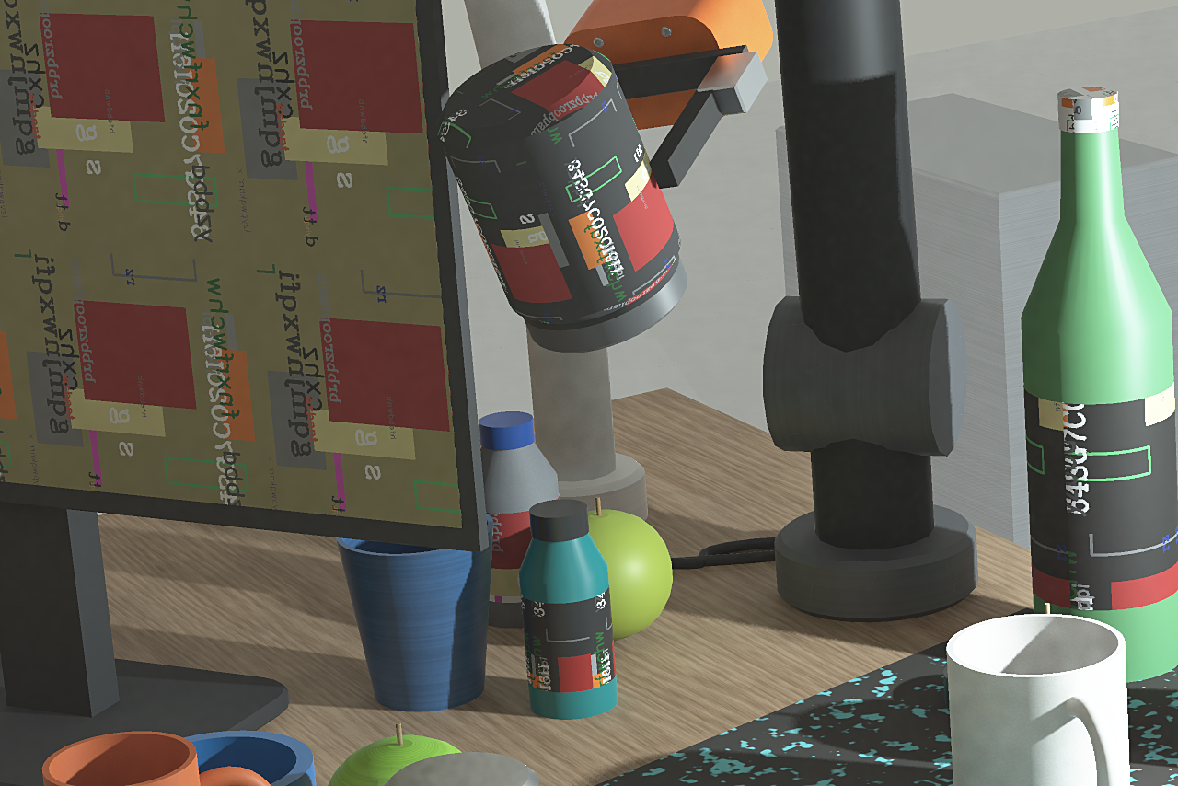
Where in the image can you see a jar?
(564,197)

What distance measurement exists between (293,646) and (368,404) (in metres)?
0.30

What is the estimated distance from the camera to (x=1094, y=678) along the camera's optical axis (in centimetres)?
169.4

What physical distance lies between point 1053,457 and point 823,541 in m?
0.20

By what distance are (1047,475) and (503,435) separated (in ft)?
1.03

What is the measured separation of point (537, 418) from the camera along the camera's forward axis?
218.2cm

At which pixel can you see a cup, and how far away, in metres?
(421, 620), 1.913 metres

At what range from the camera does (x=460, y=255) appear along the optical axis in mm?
1739

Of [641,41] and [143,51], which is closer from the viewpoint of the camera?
[641,41]

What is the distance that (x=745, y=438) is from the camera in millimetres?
2350

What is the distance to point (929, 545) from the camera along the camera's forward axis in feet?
6.63

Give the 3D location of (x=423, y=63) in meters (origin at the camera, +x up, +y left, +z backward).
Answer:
(0.152, 0.076, -1.712)

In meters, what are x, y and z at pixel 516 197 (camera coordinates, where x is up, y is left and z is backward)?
(0.081, 0.030, -1.528)

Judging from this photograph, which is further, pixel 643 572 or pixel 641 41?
pixel 643 572

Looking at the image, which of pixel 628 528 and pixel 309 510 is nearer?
pixel 309 510

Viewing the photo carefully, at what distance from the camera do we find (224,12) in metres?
1.76

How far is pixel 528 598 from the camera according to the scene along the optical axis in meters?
1.90

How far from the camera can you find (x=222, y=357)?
1.82 metres

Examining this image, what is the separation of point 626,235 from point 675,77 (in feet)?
0.39
